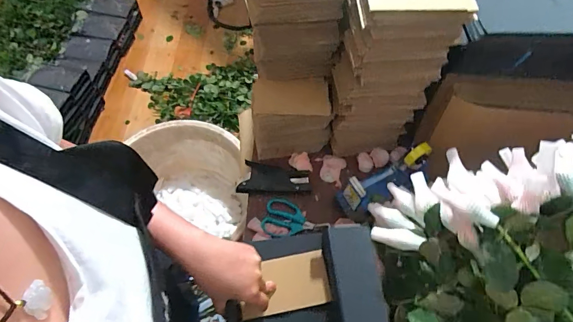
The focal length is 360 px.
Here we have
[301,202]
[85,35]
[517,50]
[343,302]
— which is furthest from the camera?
[85,35]

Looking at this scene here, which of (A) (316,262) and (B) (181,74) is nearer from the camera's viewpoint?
(A) (316,262)

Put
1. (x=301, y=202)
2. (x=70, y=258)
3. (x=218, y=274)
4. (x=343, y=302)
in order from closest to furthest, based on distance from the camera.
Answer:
(x=70, y=258)
(x=218, y=274)
(x=343, y=302)
(x=301, y=202)

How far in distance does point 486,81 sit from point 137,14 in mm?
2105

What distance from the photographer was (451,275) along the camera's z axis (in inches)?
19.60

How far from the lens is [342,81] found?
0.737 m

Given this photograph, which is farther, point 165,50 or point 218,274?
point 165,50

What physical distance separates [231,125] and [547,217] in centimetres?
163.3

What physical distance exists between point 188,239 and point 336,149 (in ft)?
1.398

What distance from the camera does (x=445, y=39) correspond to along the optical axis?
0.568 m

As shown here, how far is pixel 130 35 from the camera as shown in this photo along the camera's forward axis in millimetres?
2133

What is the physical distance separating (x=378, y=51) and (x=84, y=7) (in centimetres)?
208.5

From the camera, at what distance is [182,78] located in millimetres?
2000

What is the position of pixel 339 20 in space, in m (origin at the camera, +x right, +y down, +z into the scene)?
(0.093, -0.249, 0.646)

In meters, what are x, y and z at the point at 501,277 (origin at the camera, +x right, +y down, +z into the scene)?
(0.247, 0.134, 0.420)

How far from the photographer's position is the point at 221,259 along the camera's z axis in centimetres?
47.3

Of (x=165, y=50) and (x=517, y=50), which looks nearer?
(x=517, y=50)

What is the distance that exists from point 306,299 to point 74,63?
5.989 ft

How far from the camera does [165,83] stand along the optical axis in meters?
2.007

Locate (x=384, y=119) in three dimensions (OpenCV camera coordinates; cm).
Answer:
(20.1, -8.6, 74.9)

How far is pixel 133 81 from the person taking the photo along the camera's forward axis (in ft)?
6.725

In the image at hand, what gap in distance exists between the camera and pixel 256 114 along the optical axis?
0.701 meters

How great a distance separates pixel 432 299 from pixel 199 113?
164.5cm
